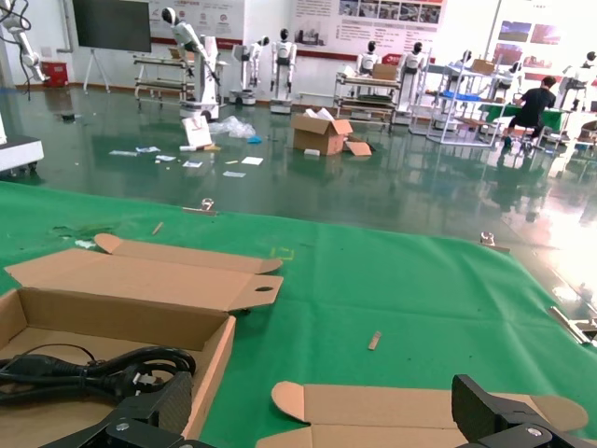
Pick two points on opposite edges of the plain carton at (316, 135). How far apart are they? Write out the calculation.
True size ≈ 58.9 cm
Opposite edges: (293, 133), (344, 138)
Apparent size = √((344 - 293)² + (138 - 133)²) = 51 px
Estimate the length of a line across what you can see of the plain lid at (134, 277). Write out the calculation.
True size ≈ 31.9 cm
Opposite edges: (18, 264), (275, 295)
Apparent size = √((275 - 18)² + (295 - 264)²) = 259 px
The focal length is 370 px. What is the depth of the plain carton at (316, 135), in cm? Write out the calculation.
Depth = focal length · true size / apparent size = 370 · 58.9 / 51 = 427.3 cm
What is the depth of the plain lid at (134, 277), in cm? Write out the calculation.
Depth = focal length · true size / apparent size = 370 · 31.9 / 259 = 45.6 cm
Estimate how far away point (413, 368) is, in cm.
41.0
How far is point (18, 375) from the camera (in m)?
0.323
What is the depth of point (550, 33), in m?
4.673
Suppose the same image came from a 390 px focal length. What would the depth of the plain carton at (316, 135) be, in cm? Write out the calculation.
Depth = focal length · true size / apparent size = 390 · 58.9 / 51 = 450.4 cm
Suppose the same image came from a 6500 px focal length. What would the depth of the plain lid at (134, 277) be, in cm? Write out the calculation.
Depth = focal length · true size / apparent size = 6500 · 31.9 / 259 = 800.6 cm
